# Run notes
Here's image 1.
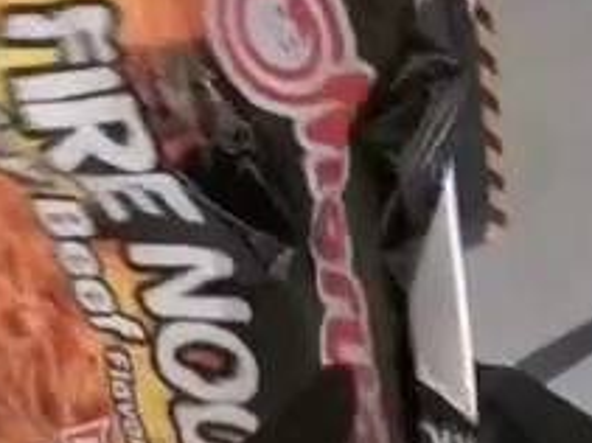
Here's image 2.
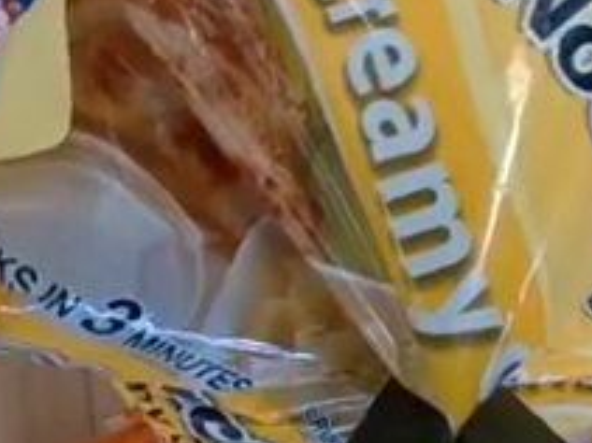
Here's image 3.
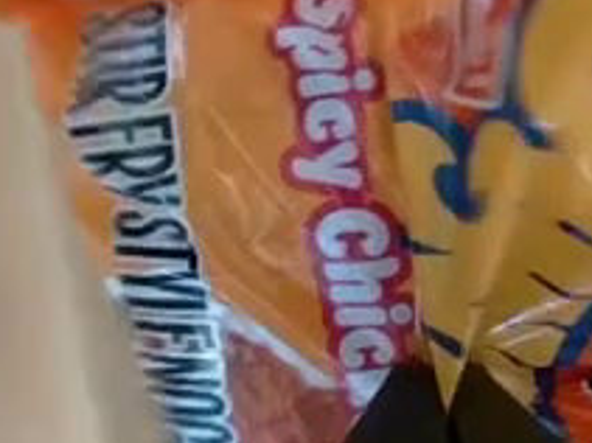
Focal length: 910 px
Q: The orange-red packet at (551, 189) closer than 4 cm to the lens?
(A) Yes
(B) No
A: B
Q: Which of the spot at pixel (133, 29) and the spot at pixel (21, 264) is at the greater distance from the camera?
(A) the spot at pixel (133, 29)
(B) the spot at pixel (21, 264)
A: B
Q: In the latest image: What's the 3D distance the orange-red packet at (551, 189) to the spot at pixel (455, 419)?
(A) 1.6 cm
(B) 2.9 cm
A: B
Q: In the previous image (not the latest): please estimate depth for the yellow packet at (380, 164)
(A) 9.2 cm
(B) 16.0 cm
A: A
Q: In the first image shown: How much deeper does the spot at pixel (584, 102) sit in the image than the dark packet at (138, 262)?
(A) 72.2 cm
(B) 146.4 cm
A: B
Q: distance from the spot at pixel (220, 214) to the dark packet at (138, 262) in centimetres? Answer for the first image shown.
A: 1.7 cm
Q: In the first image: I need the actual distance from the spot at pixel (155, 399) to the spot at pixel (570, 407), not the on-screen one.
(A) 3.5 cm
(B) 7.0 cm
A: B
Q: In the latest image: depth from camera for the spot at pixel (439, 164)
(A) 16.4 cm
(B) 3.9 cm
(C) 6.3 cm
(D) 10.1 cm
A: D
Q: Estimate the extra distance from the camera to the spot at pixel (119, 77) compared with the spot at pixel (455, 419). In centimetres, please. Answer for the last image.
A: 2.1 cm
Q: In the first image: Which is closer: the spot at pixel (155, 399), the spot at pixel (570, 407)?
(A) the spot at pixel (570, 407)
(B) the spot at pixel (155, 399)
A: A
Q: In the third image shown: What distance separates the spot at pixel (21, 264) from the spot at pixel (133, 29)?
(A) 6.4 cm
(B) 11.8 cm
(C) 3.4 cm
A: B
